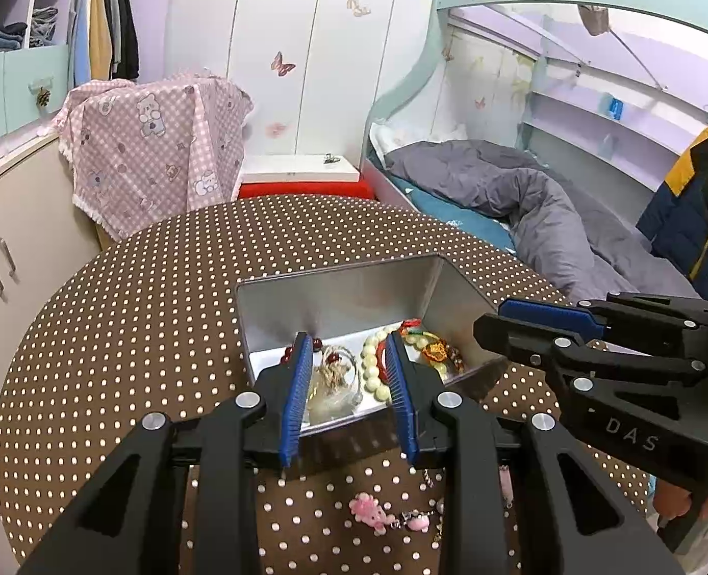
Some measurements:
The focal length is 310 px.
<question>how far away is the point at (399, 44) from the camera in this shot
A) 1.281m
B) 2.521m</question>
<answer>A) 1.281m</answer>
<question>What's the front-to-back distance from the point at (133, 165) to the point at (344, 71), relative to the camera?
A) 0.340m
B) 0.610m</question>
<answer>B) 0.610m</answer>
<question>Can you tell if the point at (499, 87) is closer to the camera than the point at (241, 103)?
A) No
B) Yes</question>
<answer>A) No</answer>
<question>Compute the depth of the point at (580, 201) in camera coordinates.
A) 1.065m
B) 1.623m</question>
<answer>A) 1.065m</answer>
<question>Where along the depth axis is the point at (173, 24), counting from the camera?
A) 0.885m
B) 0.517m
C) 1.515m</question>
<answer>A) 0.885m</answer>
